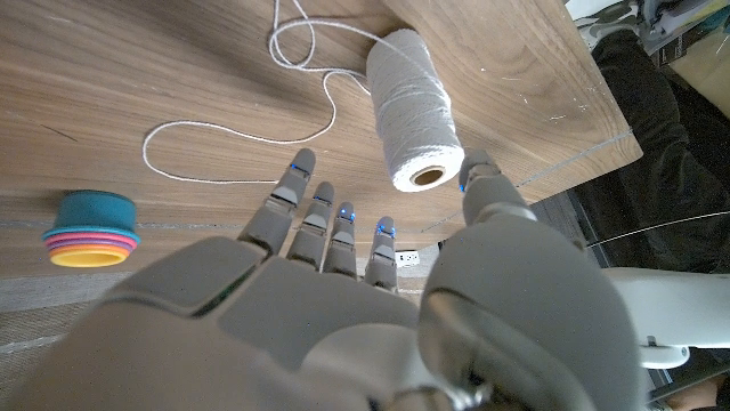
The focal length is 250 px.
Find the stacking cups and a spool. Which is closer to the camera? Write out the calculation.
Stacking cups: at (92, 226), depth ~ 25.3 cm
Spool: at (413, 109), depth ~ 16.1 cm
Depths: 16.1 < 25.3
Answer: spool
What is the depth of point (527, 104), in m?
0.30
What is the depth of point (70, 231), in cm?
24.3
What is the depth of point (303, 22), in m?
0.16
